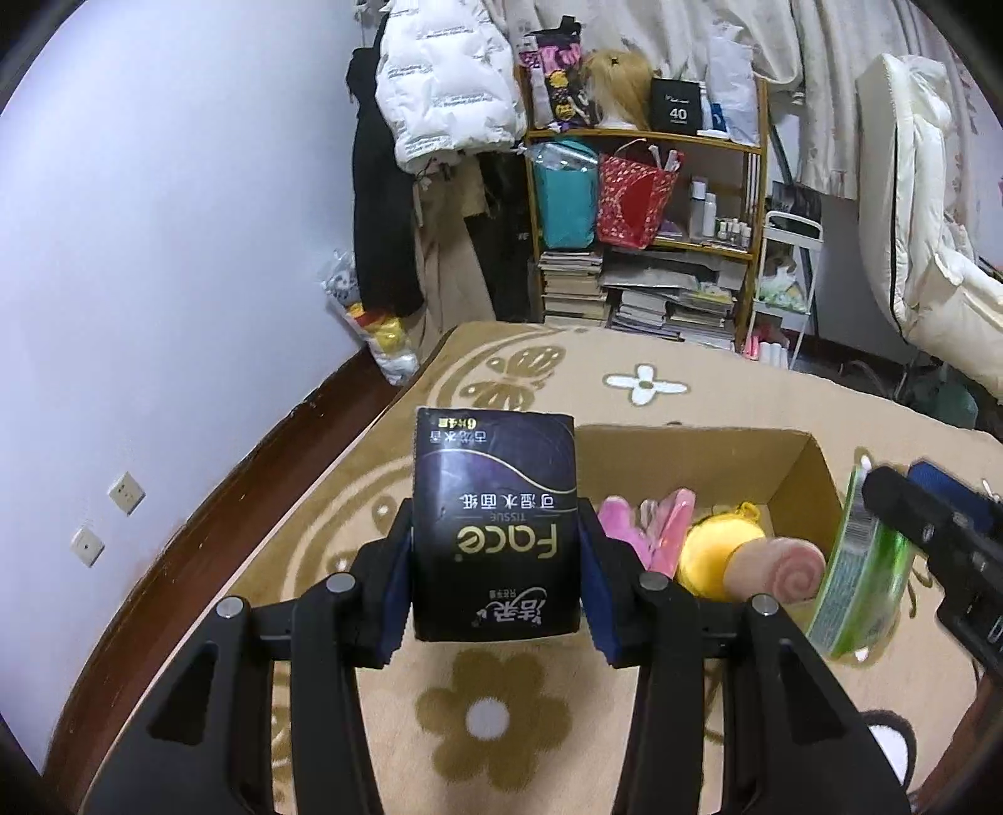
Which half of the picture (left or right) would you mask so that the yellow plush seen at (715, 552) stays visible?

left

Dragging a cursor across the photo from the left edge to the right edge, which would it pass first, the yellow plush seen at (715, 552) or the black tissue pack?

the black tissue pack

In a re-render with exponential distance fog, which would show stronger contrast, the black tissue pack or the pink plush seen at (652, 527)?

the black tissue pack

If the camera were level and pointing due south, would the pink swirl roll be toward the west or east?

west

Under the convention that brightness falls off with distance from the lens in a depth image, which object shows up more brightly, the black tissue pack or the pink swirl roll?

the black tissue pack

